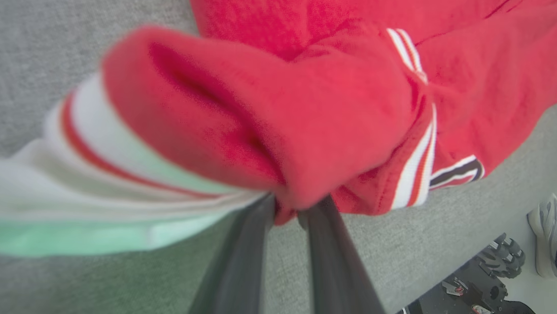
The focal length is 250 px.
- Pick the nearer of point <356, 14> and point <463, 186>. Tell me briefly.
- Point <356, 14> is nearer.
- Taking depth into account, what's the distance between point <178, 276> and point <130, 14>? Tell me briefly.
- Looks like 9.9cm.
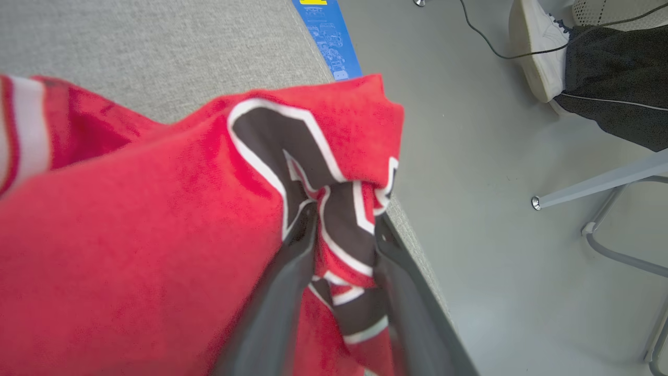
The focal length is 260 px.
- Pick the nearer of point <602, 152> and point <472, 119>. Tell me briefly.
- Point <472, 119> is nearer.
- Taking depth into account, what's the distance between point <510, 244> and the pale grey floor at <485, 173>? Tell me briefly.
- Looks like 20.5cm.
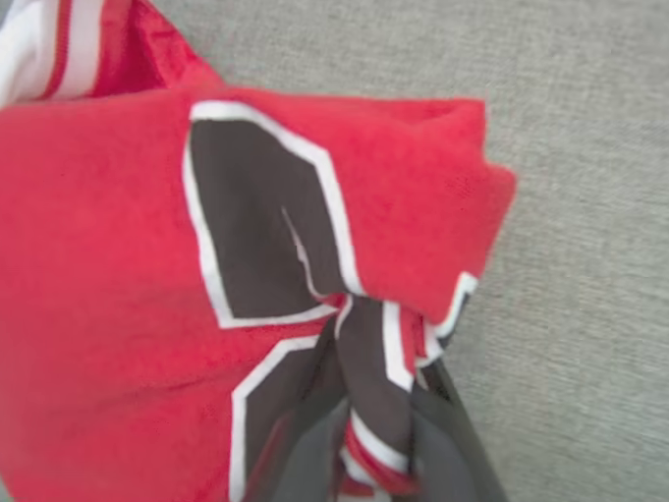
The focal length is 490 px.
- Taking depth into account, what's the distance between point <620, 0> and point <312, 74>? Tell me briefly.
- Looks like 9.2cm.
